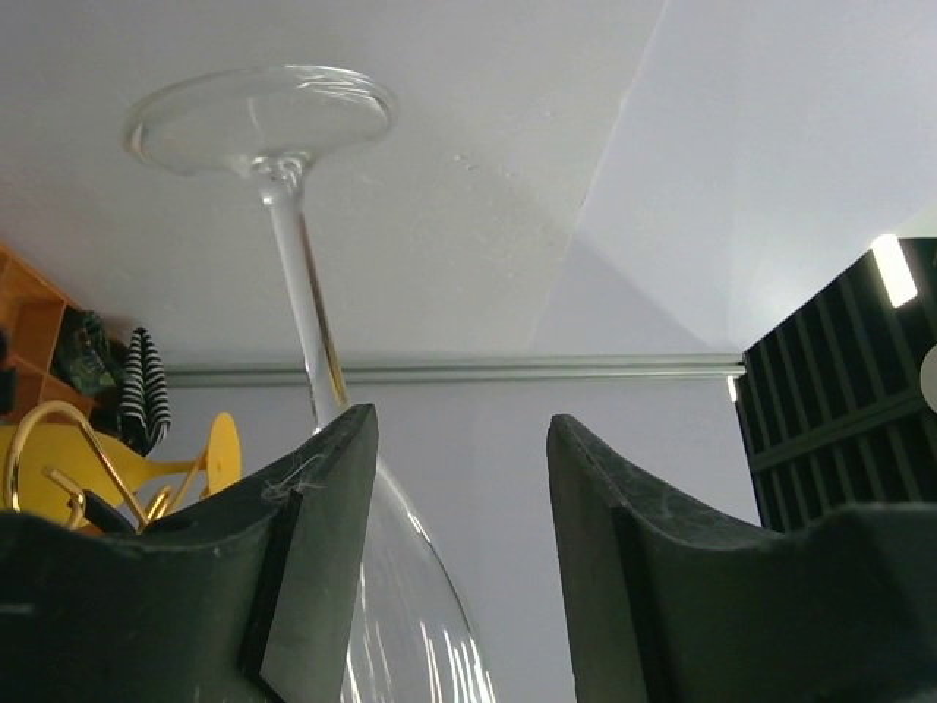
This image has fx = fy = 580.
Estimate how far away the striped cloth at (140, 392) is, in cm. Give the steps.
Physical span ≈ 4.7 cm
Opposite edges: (122, 394), (165, 390)
Span in the image = √((165 − 122)² + (394 − 390)²) = 43 px
Distance = focal length × physical span / span in the image = 580 × 4.7 / 43 = 63.4 cm
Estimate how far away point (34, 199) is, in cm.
48.6
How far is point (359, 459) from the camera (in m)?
0.13
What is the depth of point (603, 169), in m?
0.49
